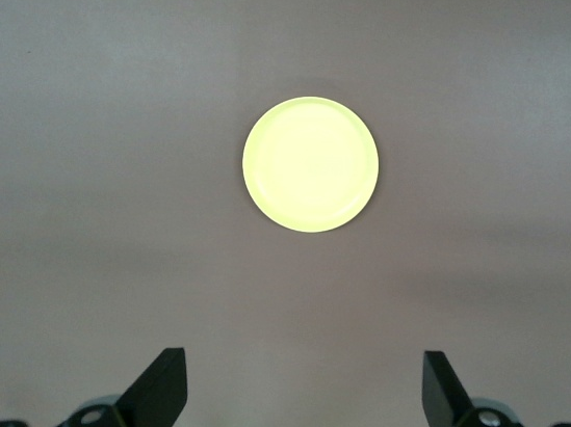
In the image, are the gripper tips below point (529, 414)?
No
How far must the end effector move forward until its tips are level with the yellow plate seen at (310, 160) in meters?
0.408 meters
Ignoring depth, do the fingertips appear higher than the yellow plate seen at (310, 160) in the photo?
No
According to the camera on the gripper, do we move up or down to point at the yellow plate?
Up
